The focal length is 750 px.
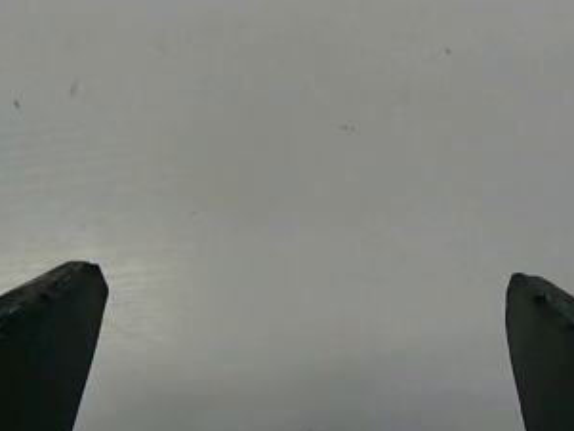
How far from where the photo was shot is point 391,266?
1.294 feet

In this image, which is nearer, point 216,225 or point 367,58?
point 216,225

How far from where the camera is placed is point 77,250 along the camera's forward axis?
1.208 feet

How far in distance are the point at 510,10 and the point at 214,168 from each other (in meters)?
0.20

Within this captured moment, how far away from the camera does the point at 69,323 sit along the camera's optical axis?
137mm

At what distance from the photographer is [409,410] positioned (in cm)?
38.3

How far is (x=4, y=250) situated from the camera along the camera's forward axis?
362mm

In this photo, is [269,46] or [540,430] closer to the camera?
[540,430]

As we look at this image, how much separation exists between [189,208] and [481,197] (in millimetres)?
159

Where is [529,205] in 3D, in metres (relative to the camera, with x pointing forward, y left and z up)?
(0.414, -0.136, 0.006)

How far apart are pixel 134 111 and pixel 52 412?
27.1 cm

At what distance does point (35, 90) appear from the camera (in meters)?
0.38

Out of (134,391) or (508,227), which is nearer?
(134,391)

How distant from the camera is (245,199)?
38.7cm

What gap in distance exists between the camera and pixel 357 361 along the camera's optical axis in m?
0.38

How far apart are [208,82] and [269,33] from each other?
44 mm

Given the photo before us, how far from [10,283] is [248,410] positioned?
0.13m

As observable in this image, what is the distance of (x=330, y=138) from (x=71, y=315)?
27.6cm

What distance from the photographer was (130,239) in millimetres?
373

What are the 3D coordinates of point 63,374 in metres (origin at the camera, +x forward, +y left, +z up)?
(0.135, 0.039, -0.028)

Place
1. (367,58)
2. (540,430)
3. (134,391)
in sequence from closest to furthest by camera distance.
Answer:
(540,430) → (134,391) → (367,58)

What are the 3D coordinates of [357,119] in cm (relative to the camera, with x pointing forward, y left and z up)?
(40.5, -3.9, 5.2)

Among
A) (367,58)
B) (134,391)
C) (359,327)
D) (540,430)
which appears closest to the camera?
(540,430)
